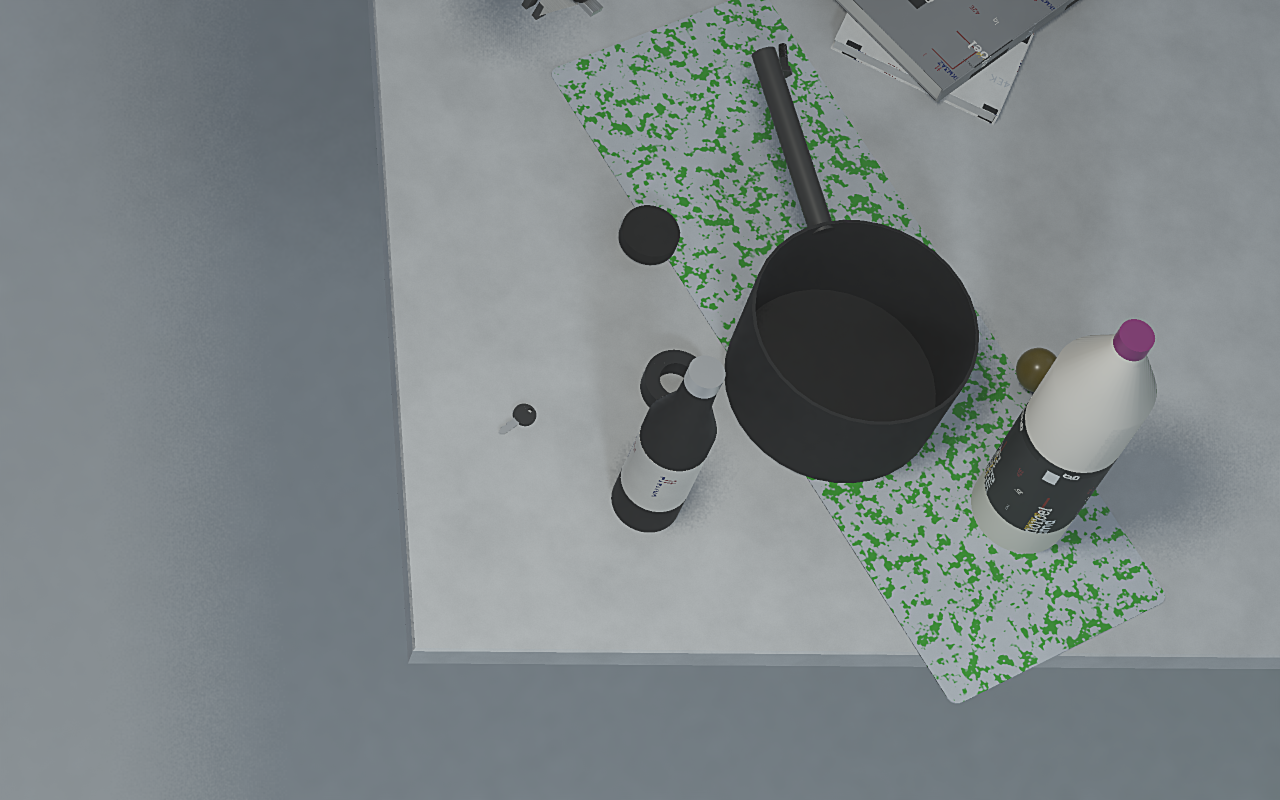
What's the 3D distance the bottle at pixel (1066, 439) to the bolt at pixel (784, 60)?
roughly 1.8 feet
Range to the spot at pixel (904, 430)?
Looks like 9.8 feet.
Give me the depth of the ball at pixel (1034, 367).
10.3 feet from the camera.
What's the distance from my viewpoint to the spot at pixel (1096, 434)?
Looks like 9.5 feet.
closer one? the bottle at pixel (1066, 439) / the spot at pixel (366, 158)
The bottle at pixel (1066, 439), I think.
